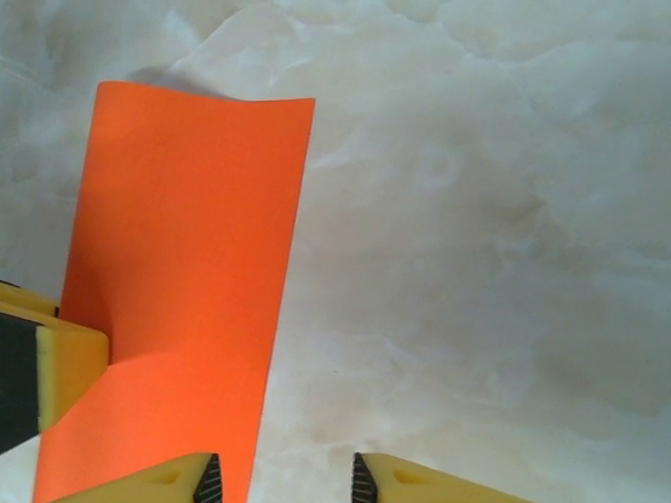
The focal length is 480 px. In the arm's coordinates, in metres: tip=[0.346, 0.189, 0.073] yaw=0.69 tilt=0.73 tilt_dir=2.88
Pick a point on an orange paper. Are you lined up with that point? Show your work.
Orange paper: pixel (191, 184)
Where the gripper would land if lowered straight down: (379, 431)
Error right in the image ≈ -0.069 m
Error up in the image ≈ 0.089 m
Image right, in the arm's axes = (cos(yaw), sin(yaw)) = (cos(0.69), sin(0.69)) = (0.771, 0.637)
Image up, in the arm's axes = (-sin(yaw), cos(yaw)) = (-0.637, 0.771)
Move = error right × image right + error up × image up = -0.069 × (0.771, 0.637) + 0.089 × (-0.637, 0.771) = (-0.110, 0.025) m
Target = tip + move = (0.346, 0.189) + (-0.110, 0.025) = (0.236, 0.214) m
Distance to move = √((-0.110)² + 0.025²) = 0.113 m
Lined up (within 0.02 m)? 0.113 ≥ 0.02, so no
